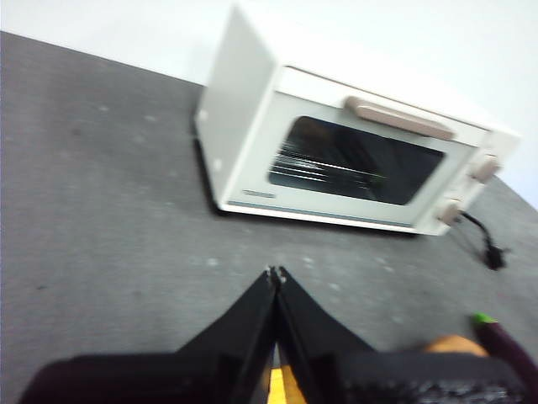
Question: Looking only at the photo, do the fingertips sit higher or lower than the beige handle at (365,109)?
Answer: lower

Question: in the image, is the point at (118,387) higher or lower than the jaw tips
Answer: lower

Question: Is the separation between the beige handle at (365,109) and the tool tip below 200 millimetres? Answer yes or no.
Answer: no

